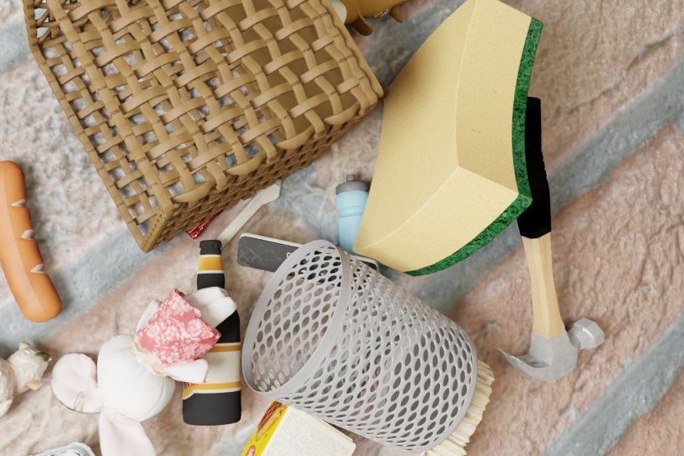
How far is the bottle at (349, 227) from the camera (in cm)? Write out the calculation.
Edges: (351, 173), (363, 262)
Actual size ≈ 9.9 cm
Size in the image = √((363 − 351)² + (262 − 173)²) = 90 px
Focal length ≈ 750 px
Depth = focal length × actual size / size in the image = 750 × 9.9 / 90 = 82.5 cm
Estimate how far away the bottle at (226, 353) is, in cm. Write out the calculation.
Edges: (212, 239), (212, 425)
Actual size ≈ 18.8 cm
Size in the image = 425 − 239 = 186 px
Depth = focal length × actual size / size in the image = 750 × 18.8 / 186 = 75.8 cm
